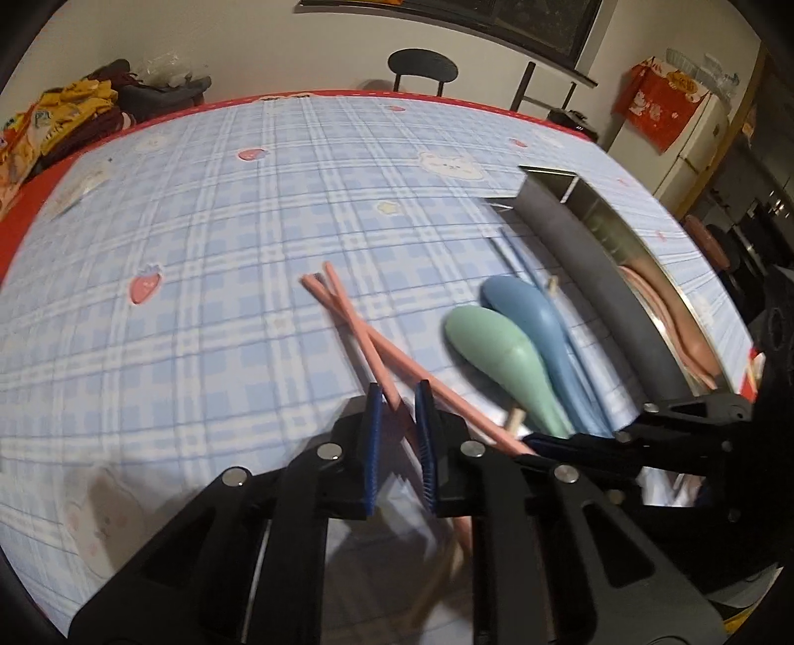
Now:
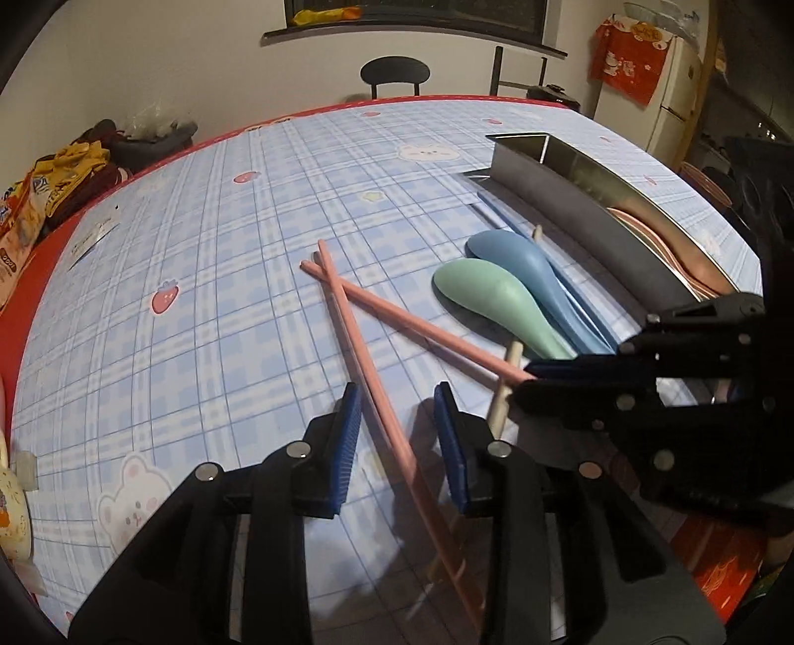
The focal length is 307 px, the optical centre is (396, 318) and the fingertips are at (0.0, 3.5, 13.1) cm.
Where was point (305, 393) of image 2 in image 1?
[295, 435]
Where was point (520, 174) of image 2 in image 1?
[543, 213]
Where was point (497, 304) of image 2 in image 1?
[506, 366]
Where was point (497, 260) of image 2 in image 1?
[511, 314]
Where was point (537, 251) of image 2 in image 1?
[551, 310]
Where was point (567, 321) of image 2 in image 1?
[569, 395]
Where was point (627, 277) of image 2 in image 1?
[628, 345]
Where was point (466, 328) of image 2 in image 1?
[470, 385]
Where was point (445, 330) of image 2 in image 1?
[448, 386]
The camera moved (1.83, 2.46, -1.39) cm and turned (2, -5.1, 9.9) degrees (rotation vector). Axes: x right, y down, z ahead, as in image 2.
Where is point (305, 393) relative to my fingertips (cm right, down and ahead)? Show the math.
Same point in image 1: (295, 435)
Lens distortion: too large to triangulate
Estimated depth: about 13.1 cm
Right of the camera: about -4.1 cm
Down from the camera: about 3.4 cm
From the fingertips = (right, down, depth) - fingertips = (-4.1, 3.4, 13.1) - (0.0, 3.5, 13.1) = (-4.1, -0.1, 0.0) cm
Is that point where the fingertips would close? maybe
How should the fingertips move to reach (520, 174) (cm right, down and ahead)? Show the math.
Same point in image 1: (543, 213)
Lens distortion: noticeable, but triangulation still works here
Corrected for the turn = (543, 213) rotated by (-2, 5.1, -9.9) degrees = (555, 194)
Disparity in x = 555 - 520 = 35 px
Pixels from centre = 555 - 396 = 159 px
Depth = (focal length * move right - pixels from centre * move ahead) / disparity = (307 * 1.83 - 159 * (-1.39)) / 35 = (561.81 - (-221.01)) / 35 = 782.82 / 35 = 22.4 cm
Right of the camera: about 10.4 cm
Down from the camera: about -12.2 cm
From the fingertips = (right, down, depth) - fingertips = (10.4, -12.2, 22.4) - (0.0, 3.5, 13.1) = (10.4, -15.7, 9.3) cm
Is that point where the fingertips would close? no
